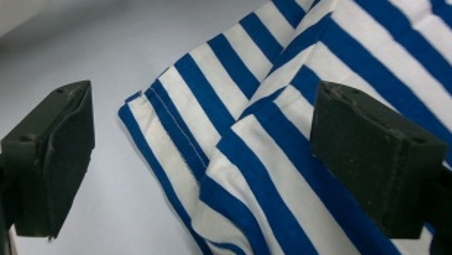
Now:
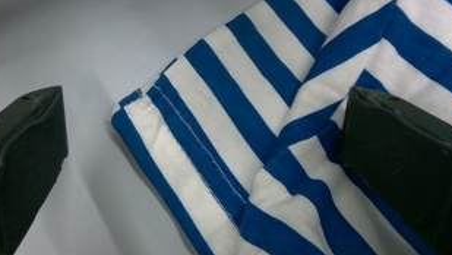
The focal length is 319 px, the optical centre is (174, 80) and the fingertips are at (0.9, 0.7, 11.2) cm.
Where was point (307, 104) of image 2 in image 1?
[258, 95]
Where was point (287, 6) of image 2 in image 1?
[256, 27]
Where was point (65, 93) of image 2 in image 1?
[92, 87]
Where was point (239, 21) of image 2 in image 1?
[217, 39]
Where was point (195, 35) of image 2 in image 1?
[182, 51]
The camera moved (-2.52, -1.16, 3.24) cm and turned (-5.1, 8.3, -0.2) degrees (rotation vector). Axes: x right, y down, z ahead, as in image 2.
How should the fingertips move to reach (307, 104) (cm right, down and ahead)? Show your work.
Match in image 1: (258, 95)
Lens distortion: small
With the camera's turn undone = (258, 95) rotated by (5.1, -8.3, 0.2) degrees = (210, 67)
Parallax in x = 210 − 307 = -97 px
Pixels from centre = 210 − 174 = 36 px
Depth = (focal length × move right − pixels from centre × move ahead) ÷ parallax = (319 × (-2.52) − 36 × 3.24) ÷ (-97) = (-803.88 − 116.64) ÷ (-97) = -920.52 ÷ (-97) = 9.5 cm
Right of the camera = (x − centre x) × depth ÷ focal length = (307 − 174) × 9.5 ÷ 319 = 4.0 cm
Down from the camera = (y − centre y) × depth ÷ focal length = (104 − 80) × 9.5 ÷ 319 = 0.7 cm
From the fingertips = (right, down, depth) − fingertips = (4.0, 0.7, 9.5) − (0.9, 0.7, 11.2) = (3.1, 0.0, -1.7) cm
Would closing now pinch that exact spot? maybe
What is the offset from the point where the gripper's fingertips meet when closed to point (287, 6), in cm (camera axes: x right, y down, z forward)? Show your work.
Match in image 1: (256, 27)
Lens distortion: small
With the camera's turn undone = (256, 27) rotated by (5.1, -8.3, 0.2) degrees = (209, -1)
Parallax in x = 209 − 287 = -78 px
Pixels from centre = 209 − 174 = 35 px
Depth = (focal length × move right − pixels from centre × move ahead) ÷ parallax = (319 × (-2.52) − 35 × 3.24) ÷ (-78) = (-803.88 − 113.4) ÷ (-78) = -917.28 ÷ (-78) = 11.8 cm
Right of the camera = (x − centre x) × depth ÷ focal length = (287 − 174) × 11.8 ÷ 319 = 4.2 cm
Down from the camera = (y − centre y) × depth ÷ focal length = (6 − 80) × 11.8 ÷ 319 = -2.7 cm
From the fingertips = (right, down, depth) − fingertips = (4.2, -2.7, 11.8) − (0.9, 0.7, 11.2) = (3.3, -3.4, 0.6) cm
Would closing now pinch that exact spot? no
